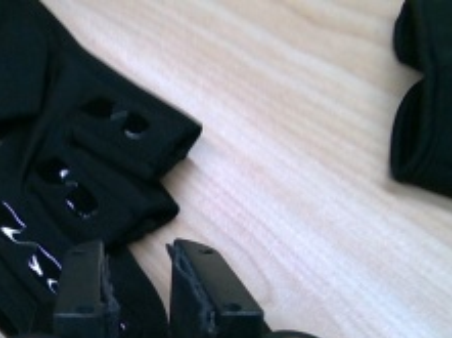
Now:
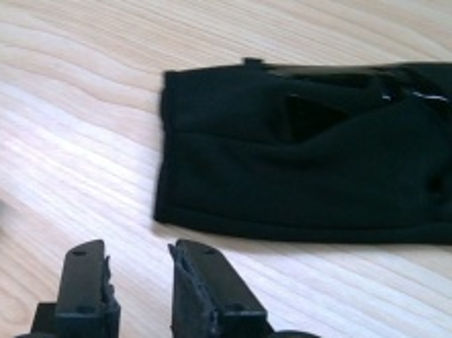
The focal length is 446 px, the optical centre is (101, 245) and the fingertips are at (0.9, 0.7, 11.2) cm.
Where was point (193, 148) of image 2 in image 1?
out of view
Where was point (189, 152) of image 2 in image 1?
out of view
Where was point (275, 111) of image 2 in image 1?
out of view
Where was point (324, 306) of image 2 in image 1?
out of view
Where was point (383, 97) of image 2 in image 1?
out of view
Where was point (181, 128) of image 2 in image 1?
[449, 65]
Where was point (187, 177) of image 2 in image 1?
out of view
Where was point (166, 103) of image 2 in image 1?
[424, 33]
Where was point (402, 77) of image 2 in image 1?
out of view
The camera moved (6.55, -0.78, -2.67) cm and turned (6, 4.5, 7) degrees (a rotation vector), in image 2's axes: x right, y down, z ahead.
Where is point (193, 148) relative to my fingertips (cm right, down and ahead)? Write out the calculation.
Same point in image 1: out of view, so can't triangulate
Depth by eye ≈ 18.9 cm
Right of the camera = (x - centre x) * depth / focal length = (193 - 101) * 18.9 / 446 = 3.9 cm
Down from the camera = (y - centre y) * depth / focal length = (148 - 245) * 18.9 / 446 = -4.1 cm
Offset = (right, down, depth) - fingertips = (3.9, -4.1, 18.9) - (0.9, 0.7, 11.2) = (3.0, -4.8, 7.7) cm
Between the fingers? no
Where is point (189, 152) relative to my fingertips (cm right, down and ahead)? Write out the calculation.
Same point in image 1: out of view, so can't triangulate
Depth by eye ≈ 18.9 cm
Right of the camera = (x - centre x) * depth / focal length = (189 - 101) * 18.9 / 446 = 3.7 cm
Down from the camera = (y - centre y) * depth / focal length = (152 - 245) * 18.9 / 446 = -3.9 cm
Offset = (right, down, depth) - fingertips = (3.7, -3.9, 18.9) - (0.9, 0.7, 11.2) = (2.8, -4.6, 7.7) cm
Between the fingers? no
